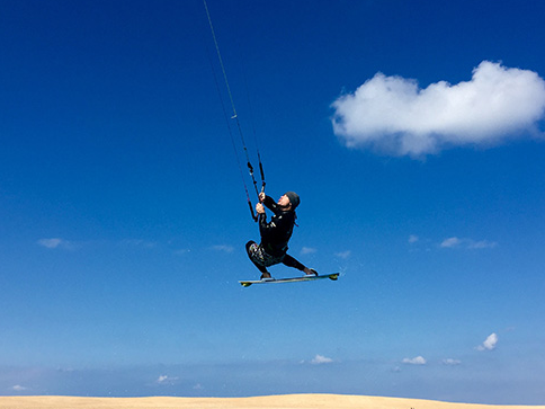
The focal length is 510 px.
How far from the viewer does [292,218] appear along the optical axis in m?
11.3

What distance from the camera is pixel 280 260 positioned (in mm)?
12499

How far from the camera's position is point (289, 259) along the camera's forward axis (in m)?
12.9

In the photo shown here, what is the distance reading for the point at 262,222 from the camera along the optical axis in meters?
11.3

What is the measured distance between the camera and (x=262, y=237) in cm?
1155

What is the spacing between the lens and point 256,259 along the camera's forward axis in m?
12.4
